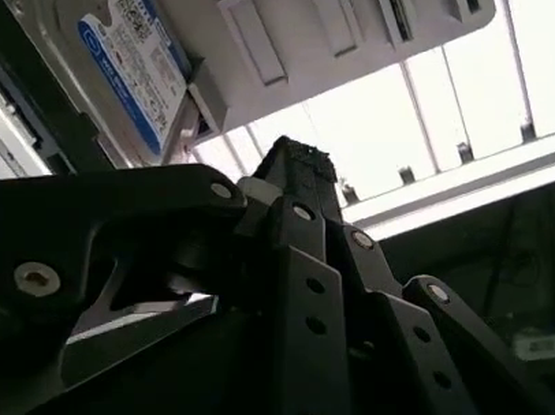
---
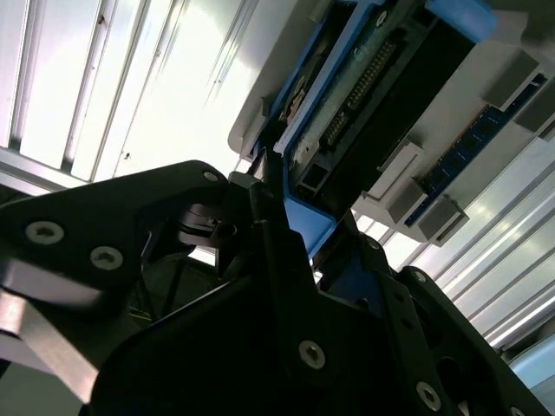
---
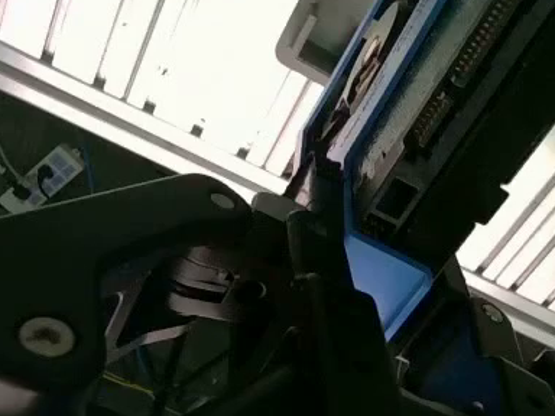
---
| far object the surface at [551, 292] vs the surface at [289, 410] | the surface at [551, 292] |
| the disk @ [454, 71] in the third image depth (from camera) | 11.0 centimetres |
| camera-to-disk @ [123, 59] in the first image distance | 21.9 centimetres |
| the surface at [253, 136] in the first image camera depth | 34.8 centimetres |
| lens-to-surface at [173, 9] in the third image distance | 42.9 centimetres |
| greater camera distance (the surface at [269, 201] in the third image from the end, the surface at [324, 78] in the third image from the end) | the surface at [324, 78] in the third image from the end |
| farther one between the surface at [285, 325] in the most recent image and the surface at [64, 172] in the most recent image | the surface at [64, 172] in the most recent image |
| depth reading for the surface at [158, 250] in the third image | 9.4 centimetres |
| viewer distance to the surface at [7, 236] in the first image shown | 7.4 centimetres |
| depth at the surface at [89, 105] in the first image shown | 18.0 centimetres |
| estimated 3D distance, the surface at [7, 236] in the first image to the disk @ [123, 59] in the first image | 16.1 centimetres |
